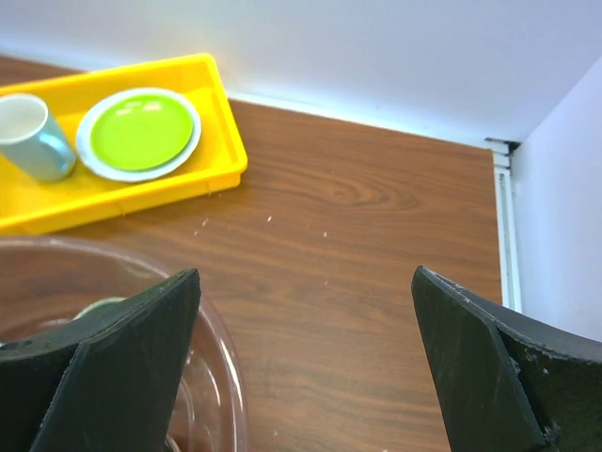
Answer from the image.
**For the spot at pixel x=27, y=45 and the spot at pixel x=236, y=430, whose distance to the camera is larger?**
The spot at pixel x=27, y=45 is the farther one.

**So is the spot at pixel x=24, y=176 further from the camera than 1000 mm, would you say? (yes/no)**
No.

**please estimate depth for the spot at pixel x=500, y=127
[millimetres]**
Roughly 655 mm from the viewpoint.

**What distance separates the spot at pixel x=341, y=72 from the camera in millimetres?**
About 616 mm from the camera.

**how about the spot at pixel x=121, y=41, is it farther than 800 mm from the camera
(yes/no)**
No.

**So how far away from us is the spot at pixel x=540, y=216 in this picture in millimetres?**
The depth is 587 mm.

